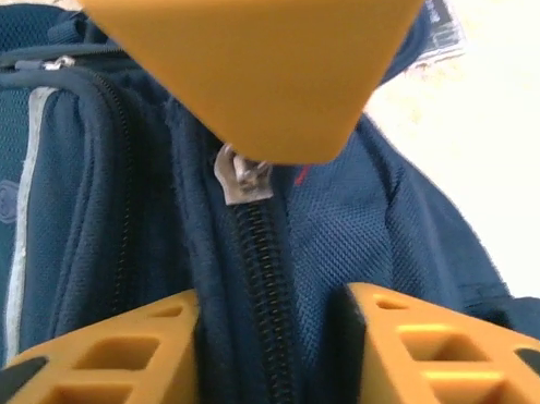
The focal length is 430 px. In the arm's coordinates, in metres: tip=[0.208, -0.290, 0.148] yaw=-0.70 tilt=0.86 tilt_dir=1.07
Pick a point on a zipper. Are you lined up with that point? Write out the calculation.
Zipper: pixel (255, 249)
Spot straight below the gripper: (282, 309)
Gap right in the image ≈ -0.001 m
Gap up in the image ≈ 0.011 m
Image right, in the arm's axes = (cos(yaw), sin(yaw)) = (cos(-0.70), sin(-0.70)) = (0.765, -0.644)
Image up, in the arm's axes = (-sin(yaw), cos(yaw)) = (0.644, 0.765)
Move = gap right × image right + gap up × image up = -0.001 × (0.765, -0.644) + 0.011 × (0.644, 0.765) = (0.006, 0.009) m
Goal = tip + move = (0.208, -0.290) + (0.006, 0.009) = (0.214, -0.281) m
Length of the move = √(0.006² + 0.009²) = 0.011 m
Lined up (within 0.02 m)? 0.011 < 0.02, so yes
